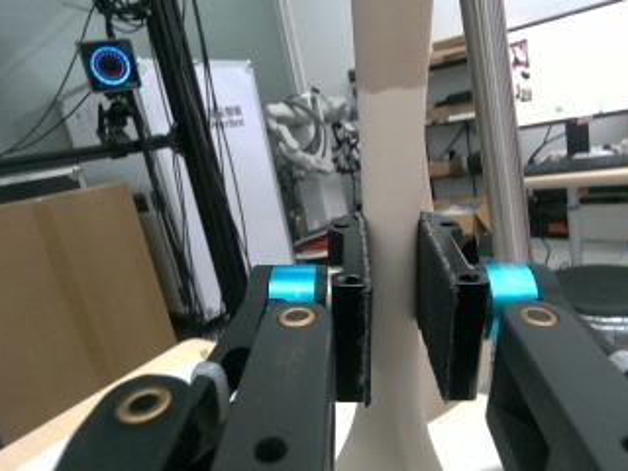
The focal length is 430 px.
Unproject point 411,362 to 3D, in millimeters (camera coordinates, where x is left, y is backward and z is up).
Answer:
(-23, -98, -30)

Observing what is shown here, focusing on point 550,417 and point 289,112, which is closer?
point 550,417

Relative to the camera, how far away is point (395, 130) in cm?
8.8

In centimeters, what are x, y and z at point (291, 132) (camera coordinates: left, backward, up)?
(14.5, -289.6, 69.5)

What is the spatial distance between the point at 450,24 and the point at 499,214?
3050 millimetres

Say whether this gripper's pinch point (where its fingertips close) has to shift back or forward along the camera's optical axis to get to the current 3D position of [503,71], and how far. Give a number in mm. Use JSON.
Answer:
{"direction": "forward", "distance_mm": 79}

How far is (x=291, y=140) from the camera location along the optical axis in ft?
9.22

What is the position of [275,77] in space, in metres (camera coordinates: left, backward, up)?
(0.299, -3.455, 1.270)

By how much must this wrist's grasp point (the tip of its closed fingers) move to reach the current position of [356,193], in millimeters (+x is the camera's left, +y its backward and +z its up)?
(-324, -3271, 342)

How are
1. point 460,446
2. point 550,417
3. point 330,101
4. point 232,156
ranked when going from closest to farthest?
point 550,417, point 460,446, point 232,156, point 330,101

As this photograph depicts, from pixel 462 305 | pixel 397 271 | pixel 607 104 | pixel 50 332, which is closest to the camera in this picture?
pixel 462 305

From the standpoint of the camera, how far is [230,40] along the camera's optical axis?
124.95 inches

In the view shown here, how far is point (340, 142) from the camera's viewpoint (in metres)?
3.10

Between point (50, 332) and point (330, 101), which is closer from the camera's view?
point (50, 332)

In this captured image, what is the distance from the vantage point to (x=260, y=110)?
251.0 cm

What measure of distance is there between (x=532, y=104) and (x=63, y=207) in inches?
73.27

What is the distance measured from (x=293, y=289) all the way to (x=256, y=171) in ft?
8.03

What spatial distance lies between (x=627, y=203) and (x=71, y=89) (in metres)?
2.80

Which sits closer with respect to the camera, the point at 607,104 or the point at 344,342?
the point at 344,342

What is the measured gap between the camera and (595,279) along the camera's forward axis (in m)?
1.01

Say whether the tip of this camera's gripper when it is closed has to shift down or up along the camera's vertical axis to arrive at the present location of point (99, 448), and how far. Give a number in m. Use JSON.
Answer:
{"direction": "down", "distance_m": 0.017}

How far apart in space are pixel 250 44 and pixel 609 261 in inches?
111.14

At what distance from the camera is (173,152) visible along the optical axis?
4.708ft

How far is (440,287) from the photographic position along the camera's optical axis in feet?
0.26

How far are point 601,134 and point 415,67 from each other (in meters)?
2.20

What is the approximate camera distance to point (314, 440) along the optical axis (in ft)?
0.15

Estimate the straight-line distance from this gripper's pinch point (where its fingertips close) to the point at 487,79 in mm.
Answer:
130
